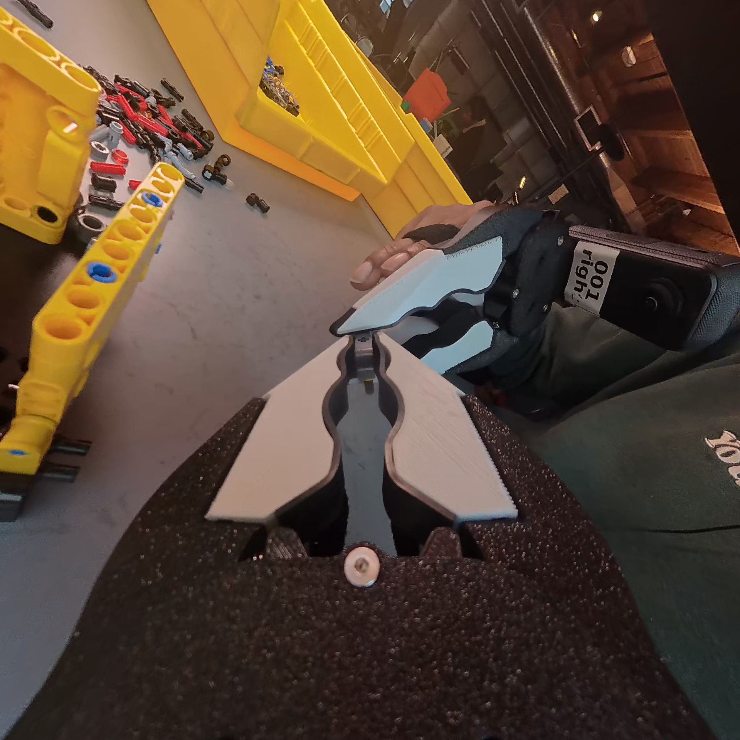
Operator: Quick one: the surface at (191,402) or the surface at (607,203), which is farther out from the camera? Format: JSON
Robot: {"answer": "surface at (607,203)"}
Operator: Of the two, the surface at (375,146) and the surface at (271,299), which is closest to the camera? Format: JSON
Robot: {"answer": "surface at (271,299)"}
Operator: As seen in the photo, which lies farther from the camera: the surface at (552,364) or the surface at (644,433)? Format: JSON
Robot: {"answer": "surface at (552,364)"}
Operator: What's the distance to the surface at (631,139) from the camera position, in cm? Format: JSON
Robot: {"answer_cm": 460.1}
